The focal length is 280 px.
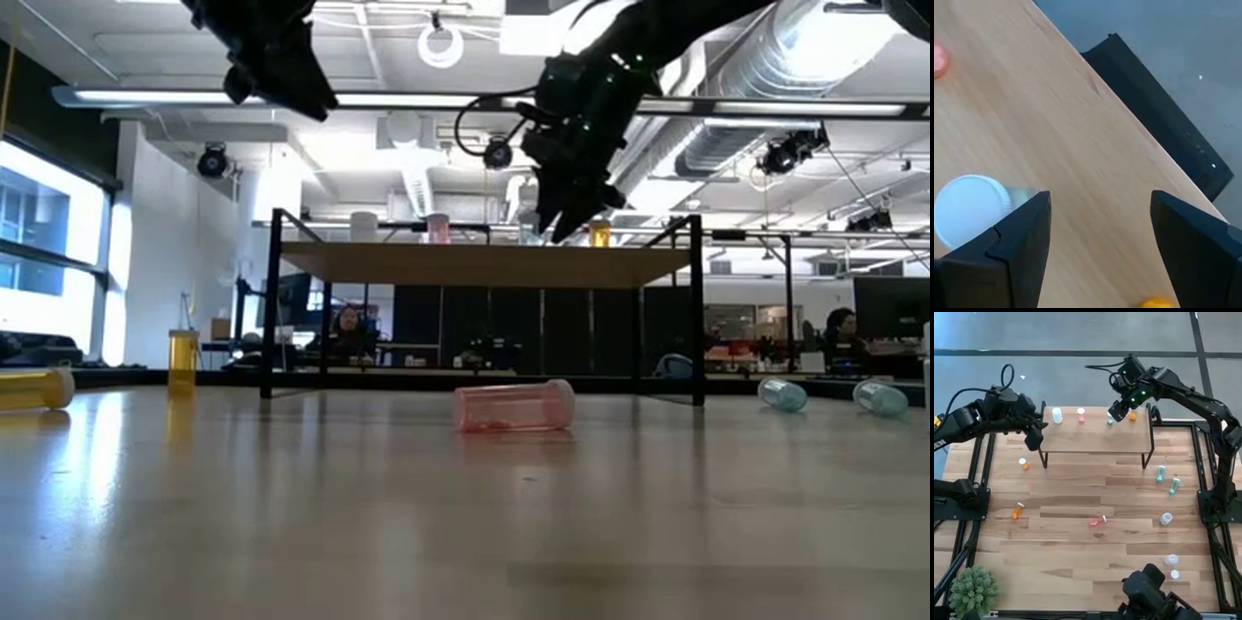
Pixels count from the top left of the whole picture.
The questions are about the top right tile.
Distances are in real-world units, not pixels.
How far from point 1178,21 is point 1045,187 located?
1.312 metres

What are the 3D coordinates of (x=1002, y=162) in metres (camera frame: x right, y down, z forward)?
(-0.050, 0.005, 0.162)

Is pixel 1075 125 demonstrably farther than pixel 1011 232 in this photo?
Yes

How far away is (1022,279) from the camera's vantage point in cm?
6.7

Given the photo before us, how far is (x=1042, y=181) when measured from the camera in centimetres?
15.9

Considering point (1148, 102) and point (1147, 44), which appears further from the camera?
point (1147, 44)

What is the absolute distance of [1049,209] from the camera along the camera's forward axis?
9.4 centimetres

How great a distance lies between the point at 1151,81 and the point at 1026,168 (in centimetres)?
62.2

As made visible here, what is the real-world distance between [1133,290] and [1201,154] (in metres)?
0.592

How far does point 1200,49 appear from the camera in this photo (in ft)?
3.988

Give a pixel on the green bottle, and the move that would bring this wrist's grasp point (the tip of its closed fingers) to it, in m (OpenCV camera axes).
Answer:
(969, 211), offset (-0.047, 0.001, -0.018)

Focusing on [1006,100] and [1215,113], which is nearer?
[1006,100]

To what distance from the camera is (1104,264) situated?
5.91 inches

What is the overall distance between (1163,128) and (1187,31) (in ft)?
2.502

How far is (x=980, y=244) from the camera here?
6.3 cm

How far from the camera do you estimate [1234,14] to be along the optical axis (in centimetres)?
123.4

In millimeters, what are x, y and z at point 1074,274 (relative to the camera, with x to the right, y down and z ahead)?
(-7, 65, 150)

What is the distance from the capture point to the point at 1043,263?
3.53 inches
